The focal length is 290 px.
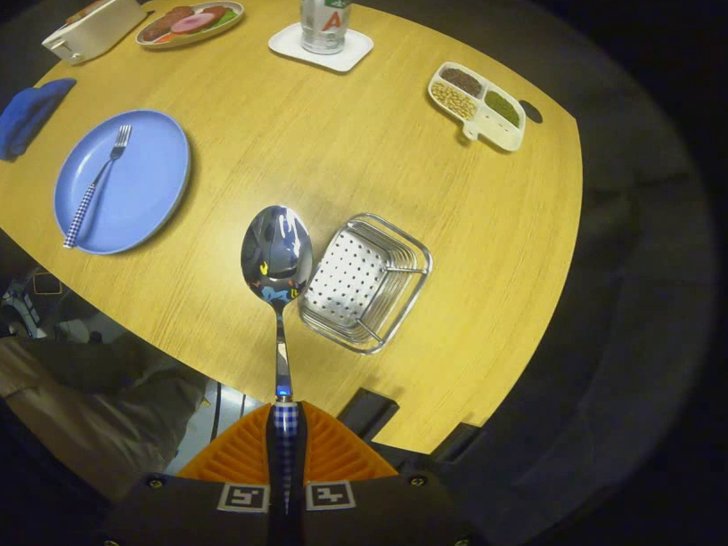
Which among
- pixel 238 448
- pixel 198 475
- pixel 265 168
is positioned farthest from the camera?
pixel 265 168

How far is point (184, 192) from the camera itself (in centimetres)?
25.3

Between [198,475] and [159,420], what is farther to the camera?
[159,420]

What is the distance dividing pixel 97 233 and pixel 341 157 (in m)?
0.29

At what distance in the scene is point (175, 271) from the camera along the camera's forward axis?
253 millimetres

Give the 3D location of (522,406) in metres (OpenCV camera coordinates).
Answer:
(0.240, 0.202, 0.329)

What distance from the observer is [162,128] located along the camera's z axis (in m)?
0.23

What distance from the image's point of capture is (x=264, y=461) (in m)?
0.08

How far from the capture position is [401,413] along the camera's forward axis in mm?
303

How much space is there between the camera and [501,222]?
1.091 ft

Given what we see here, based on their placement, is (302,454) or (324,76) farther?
(324,76)

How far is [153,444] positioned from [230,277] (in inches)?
13.48

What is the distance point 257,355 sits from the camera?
272mm

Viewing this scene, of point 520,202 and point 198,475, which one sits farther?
point 520,202

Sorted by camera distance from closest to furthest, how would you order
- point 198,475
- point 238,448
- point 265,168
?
1. point 198,475
2. point 238,448
3. point 265,168

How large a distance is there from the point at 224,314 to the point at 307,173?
188mm

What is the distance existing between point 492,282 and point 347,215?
0.19 metres

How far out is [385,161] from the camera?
300 mm

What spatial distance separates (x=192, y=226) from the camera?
0.26 metres

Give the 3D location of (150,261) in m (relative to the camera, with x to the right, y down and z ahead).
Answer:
(-0.220, -0.018, 0.246)

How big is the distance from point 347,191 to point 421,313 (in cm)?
16.4

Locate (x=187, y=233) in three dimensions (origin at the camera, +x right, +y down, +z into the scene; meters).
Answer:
(-0.176, -0.049, 0.255)

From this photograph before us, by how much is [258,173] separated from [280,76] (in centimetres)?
16.6
